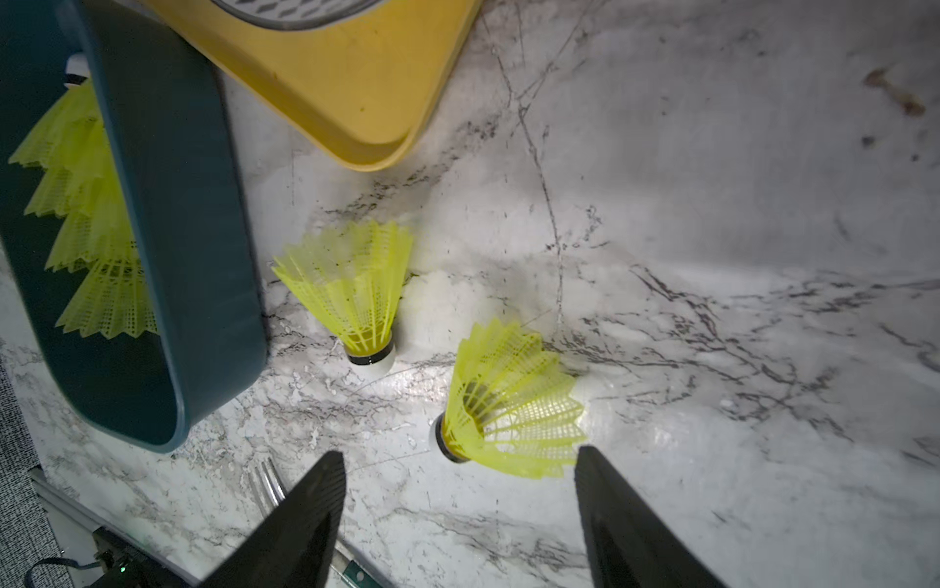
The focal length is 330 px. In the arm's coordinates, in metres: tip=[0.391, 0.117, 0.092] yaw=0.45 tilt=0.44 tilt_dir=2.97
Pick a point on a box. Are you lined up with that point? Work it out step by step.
Box: pixel (201, 265)
Going straight down, the gripper lands at: (516, 358)
Error right in the image ≈ -0.173 m
Error up in the image ≈ 0.040 m
Image right, in the arm's axes = (cos(yaw), sin(yaw)) = (cos(0.45), sin(0.45)) = (0.900, 0.435)
Image up, in the arm's axes = (-sin(yaw), cos(yaw)) = (-0.435, 0.900)
Move = error right × image right + error up × image up = -0.173 × (0.900, 0.435) + 0.040 × (-0.435, 0.900) = (-0.173, -0.039) m
Target = tip + move = (0.391, 0.117) + (-0.173, -0.039) = (0.218, 0.078) m
Distance to move = √((-0.173)² + (-0.039)²) = 0.177 m
Lined up (within 0.02 m)? 0.177 ≥ 0.02, so no
